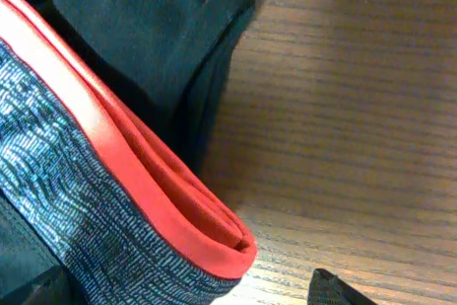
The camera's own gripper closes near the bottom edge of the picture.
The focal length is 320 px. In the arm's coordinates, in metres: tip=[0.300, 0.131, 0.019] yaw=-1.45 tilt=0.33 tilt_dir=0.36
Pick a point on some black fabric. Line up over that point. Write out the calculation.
Black fabric: at (156, 44)
Spot straight below the gripper: (188, 293)
Offset right in the picture ≈ -0.015 m
Offset up in the picture ≈ 0.078 m
Picture right, in the arm's axes = (cos(yaw), sin(yaw)) = (cos(-1.45), sin(-1.45)) = (0.121, -0.993)
Picture up, in the arm's axes = (-sin(yaw), cos(yaw)) = (0.993, 0.121)
Move = offset right * picture right + offset up * picture up = -0.015 * (0.121, -0.993) + 0.078 * (0.993, 0.121) = (0.076, 0.024) m
Target = tip + move = (0.300, 0.131) + (0.076, 0.024) = (0.376, 0.155) m
Length of the move = sqrt(0.076^2 + 0.024^2) = 0.080 m
Lined up before moving (within 0.02 m)? 0.080 >= 0.02, so no
